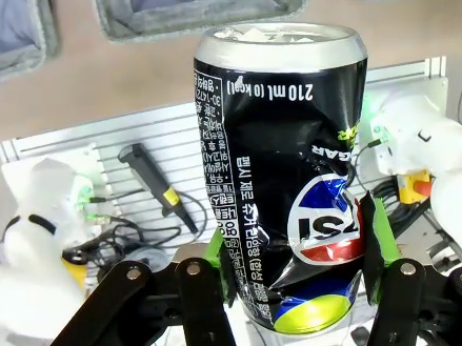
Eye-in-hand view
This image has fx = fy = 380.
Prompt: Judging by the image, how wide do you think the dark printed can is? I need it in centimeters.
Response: 4.2 centimetres

